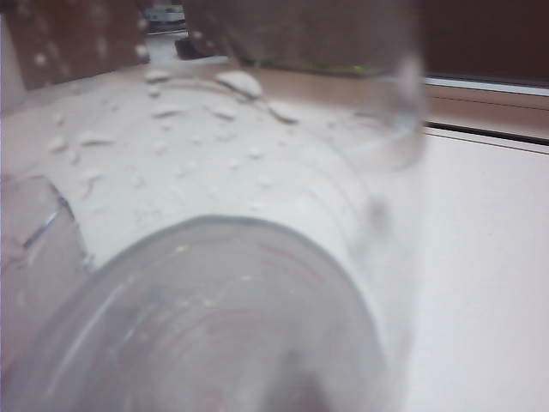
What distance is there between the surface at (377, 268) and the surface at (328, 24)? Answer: Around 44.2 cm
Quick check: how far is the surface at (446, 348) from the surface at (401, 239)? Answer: Around 8.8 cm
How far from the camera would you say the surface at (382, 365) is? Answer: Around 19.2 cm
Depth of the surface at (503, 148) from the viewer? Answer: Around 36.1 cm
